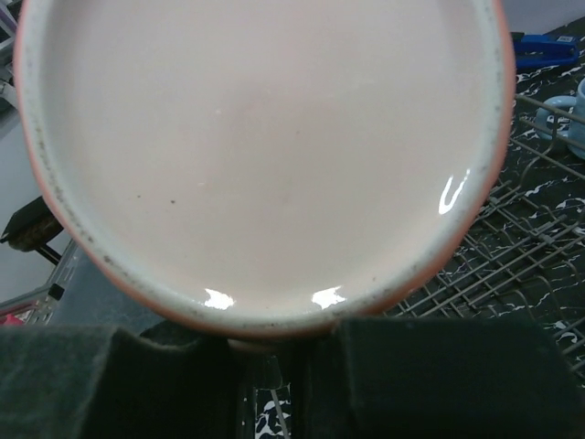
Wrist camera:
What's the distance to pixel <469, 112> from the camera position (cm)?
8 centimeters

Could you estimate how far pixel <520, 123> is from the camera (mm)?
557 millimeters

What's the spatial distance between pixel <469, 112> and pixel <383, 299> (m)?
0.05 meters

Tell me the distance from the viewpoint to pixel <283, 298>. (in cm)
8 centimeters

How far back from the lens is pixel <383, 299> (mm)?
74 millimeters

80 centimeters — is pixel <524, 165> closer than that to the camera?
yes

